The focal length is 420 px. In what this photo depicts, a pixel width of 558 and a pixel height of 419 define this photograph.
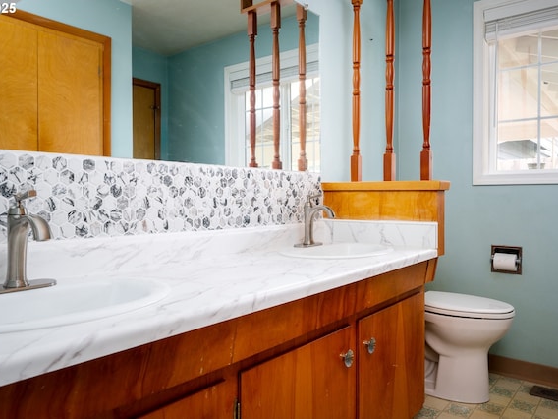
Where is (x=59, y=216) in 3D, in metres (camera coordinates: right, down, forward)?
(-0.58, 0.02, 1.12)

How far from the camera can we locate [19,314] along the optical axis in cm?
86

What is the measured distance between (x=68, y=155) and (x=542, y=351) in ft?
8.43

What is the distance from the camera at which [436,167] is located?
2.72 metres

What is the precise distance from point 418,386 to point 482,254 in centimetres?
109

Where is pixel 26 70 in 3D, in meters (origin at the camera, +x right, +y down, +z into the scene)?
(-0.63, -0.35, 1.06)

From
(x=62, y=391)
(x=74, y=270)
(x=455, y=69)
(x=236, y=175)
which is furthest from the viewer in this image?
(x=455, y=69)

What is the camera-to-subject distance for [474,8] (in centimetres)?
257

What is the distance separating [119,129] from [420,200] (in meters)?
1.24

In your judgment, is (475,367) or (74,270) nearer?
(74,270)

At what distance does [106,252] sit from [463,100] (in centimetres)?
231

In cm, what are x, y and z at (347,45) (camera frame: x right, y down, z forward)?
(39, -94, 241)

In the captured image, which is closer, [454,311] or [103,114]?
[103,114]

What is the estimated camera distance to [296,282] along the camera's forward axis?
3.33ft

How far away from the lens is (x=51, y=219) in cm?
110

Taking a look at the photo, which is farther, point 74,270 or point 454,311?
point 454,311

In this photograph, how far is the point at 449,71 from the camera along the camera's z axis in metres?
2.66

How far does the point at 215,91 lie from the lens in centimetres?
160

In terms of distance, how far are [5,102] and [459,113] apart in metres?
2.43

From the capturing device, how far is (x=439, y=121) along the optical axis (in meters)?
2.71

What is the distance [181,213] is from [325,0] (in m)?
1.50

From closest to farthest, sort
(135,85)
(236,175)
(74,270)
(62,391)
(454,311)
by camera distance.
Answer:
1. (62,391)
2. (74,270)
3. (135,85)
4. (236,175)
5. (454,311)

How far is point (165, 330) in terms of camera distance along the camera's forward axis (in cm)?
71
